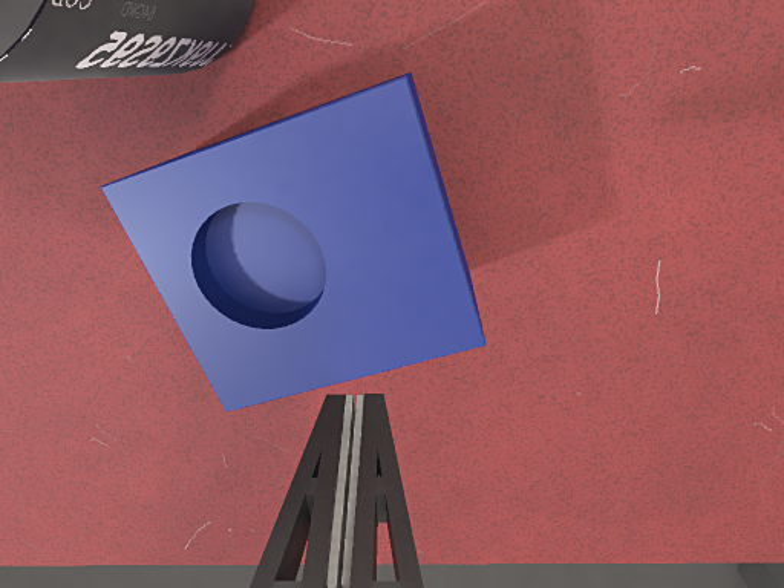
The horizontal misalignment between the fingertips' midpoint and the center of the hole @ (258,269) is 3.6 centimetres.
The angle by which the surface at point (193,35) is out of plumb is 0 deg.
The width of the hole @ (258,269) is 4.0 centimetres.
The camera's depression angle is 66 deg.
